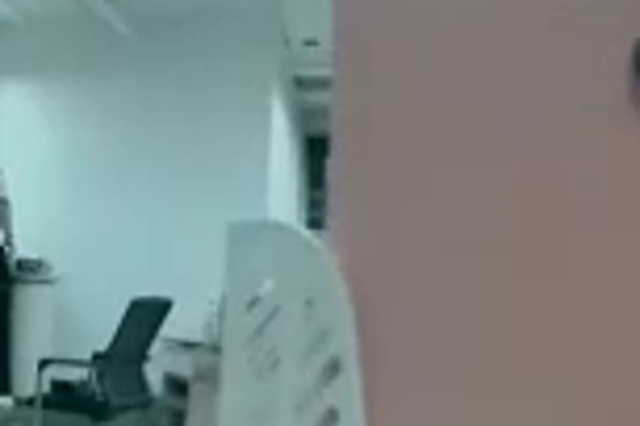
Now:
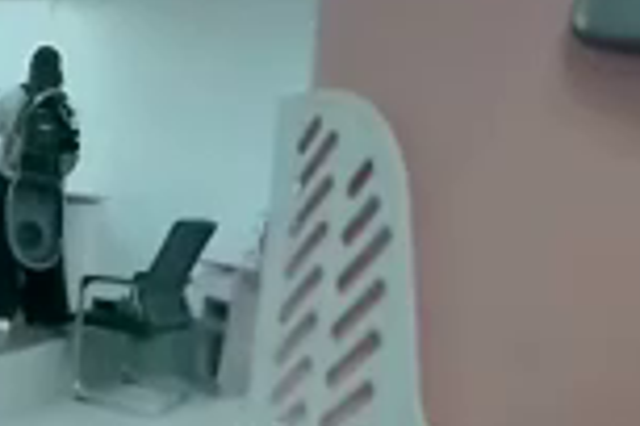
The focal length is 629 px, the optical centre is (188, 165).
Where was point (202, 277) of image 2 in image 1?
[162, 354]
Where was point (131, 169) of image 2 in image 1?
[82, 249]
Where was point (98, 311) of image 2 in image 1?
[56, 393]
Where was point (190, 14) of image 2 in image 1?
[138, 92]
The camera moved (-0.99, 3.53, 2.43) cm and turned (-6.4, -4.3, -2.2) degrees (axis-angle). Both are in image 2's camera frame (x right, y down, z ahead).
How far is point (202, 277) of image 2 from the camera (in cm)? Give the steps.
Same point in image 1: (162, 354)
Lens distortion: small
Corrected for the turn = (162, 354) rotated by (6.4, 4.3, 2.2) degrees = (204, 279)
Disparity in x = 204 - 202 = 2 px, too small to triangulate
Depth by eye ≈ 339.1 cm
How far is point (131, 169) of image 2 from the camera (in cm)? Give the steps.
Same point in image 1: (82, 249)
Lens distortion: small
Corrected for the turn = (82, 249) rotated by (6.4, 4.3, 2.2) degrees = (129, 175)
Disparity in y = 175 - 169 = 6 px, too small to triangulate
Depth by eye ≈ 379.5 cm
